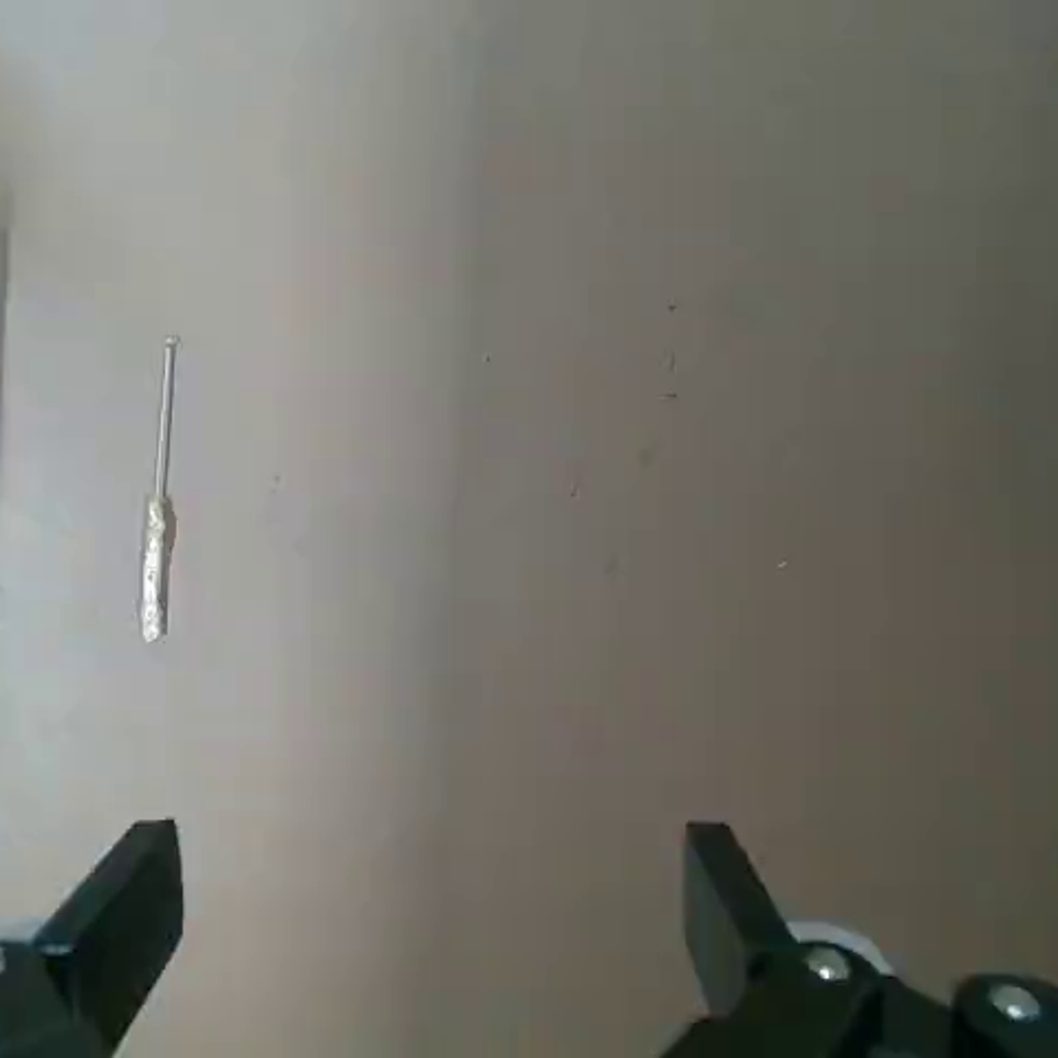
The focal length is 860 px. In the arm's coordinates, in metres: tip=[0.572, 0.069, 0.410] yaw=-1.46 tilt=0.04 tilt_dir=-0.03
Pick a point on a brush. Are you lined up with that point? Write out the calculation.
Brush: at (159, 516)
Going straight down, the gripper lands at: (471, 566)
Error right in the picture: about -0.202 m
Error up in the picture: about 0.036 m
Picture right, in the arm's axes = (cos(yaw), sin(yaw)) = (cos(-1.46), sin(-1.46)) = (0.111, -0.994)
Picture up, in the arm's axes = (-sin(yaw), cos(yaw)) = (0.994, 0.111)
Move = error right * picture right + error up * picture up = -0.202 * (0.111, -0.994) + 0.036 * (0.994, 0.111) = (0.013, 0.205) m
Goal = tip + move = (0.572, 0.069) + (0.013, 0.205) = (0.585, 0.274) m
Length of the move = sqrt(0.013^2 + 0.205^2) = 0.205 m
Lined up (within 0.02 m)? 0.205 >= 0.02, so no
